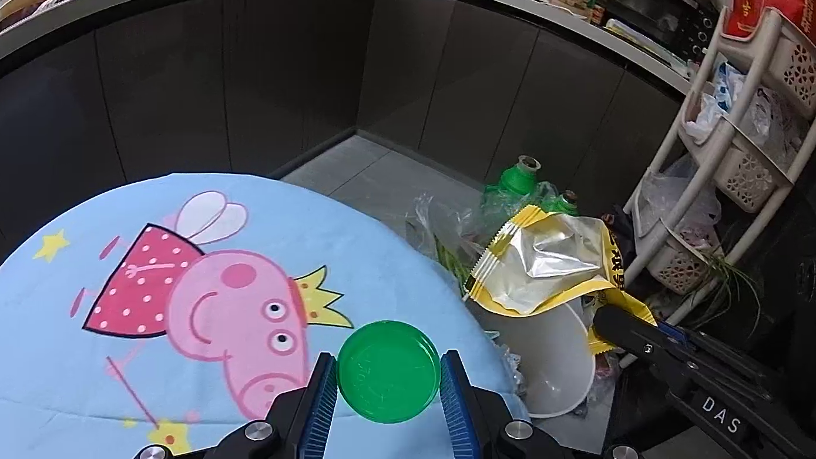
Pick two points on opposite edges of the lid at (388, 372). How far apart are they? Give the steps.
Real span ≈ 3.7 cm
Edge pixels: (388, 320), (388, 423)
Span in pixels = 423 − 320 = 103 px
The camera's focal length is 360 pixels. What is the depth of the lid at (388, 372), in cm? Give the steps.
Distance = focal length × real span ÷ span in pixels = 360 × 3.7 ÷ 103 = 12.9 cm
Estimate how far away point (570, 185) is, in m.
1.164
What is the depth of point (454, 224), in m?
1.066
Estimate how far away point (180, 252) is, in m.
0.284
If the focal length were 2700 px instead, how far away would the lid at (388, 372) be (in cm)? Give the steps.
Distance = focal length × real span ÷ span in pixels = 2700 × 3.7 ÷ 103 = 97.0 cm
